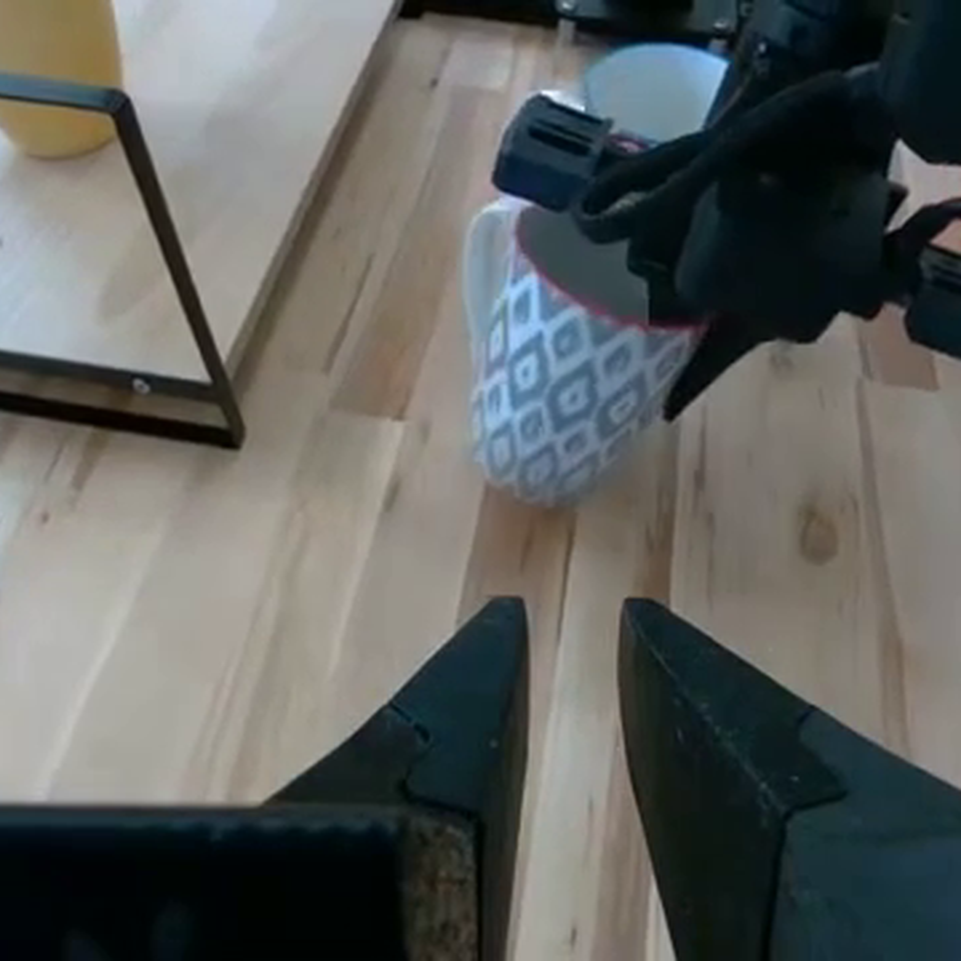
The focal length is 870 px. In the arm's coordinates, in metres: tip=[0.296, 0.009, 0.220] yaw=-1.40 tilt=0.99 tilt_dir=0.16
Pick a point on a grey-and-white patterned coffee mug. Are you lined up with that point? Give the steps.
Grey-and-white patterned coffee mug: at (553, 388)
Spot straight below the gripper: (519, 949)
Gap right in the picture ≈ 0.010 m
Gap up in the picture ≈ 0.175 m
Picture right, in the arm's axes = (cos(yaw), sin(yaw)) = (cos(-1.40), sin(-1.40)) = (0.170, -0.985)
Picture up, in the arm's axes = (-sin(yaw), cos(yaw)) = (0.985, 0.170)
Move = gap right × picture right + gap up × picture up = 0.010 × (0.170, -0.985) + 0.175 × (0.985, 0.170) = (0.174, 0.020) m
Target = tip + move = (0.296, 0.009) + (0.174, 0.020) = (0.470, 0.029) m
Length of the move = √(0.174² + 0.020²) = 0.175 m
Lined up (within 0.02 m)? 0.175 ≥ 0.02, so no
